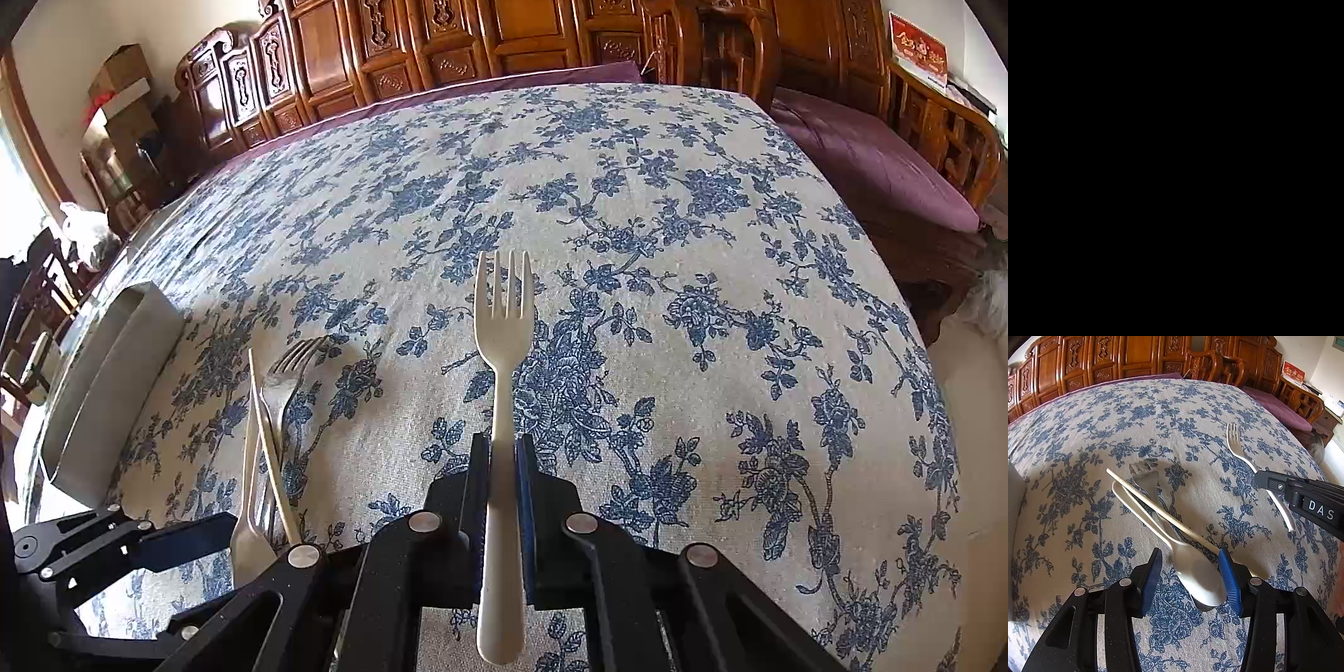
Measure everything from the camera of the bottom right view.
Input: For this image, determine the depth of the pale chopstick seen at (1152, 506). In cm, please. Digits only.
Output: 14.4
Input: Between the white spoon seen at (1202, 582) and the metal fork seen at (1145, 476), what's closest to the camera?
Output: white spoon
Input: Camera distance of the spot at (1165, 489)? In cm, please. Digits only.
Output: 16.8
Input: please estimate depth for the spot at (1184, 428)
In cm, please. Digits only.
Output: 23.7
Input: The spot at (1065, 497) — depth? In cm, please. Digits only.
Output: 15.5
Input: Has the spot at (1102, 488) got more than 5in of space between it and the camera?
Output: yes
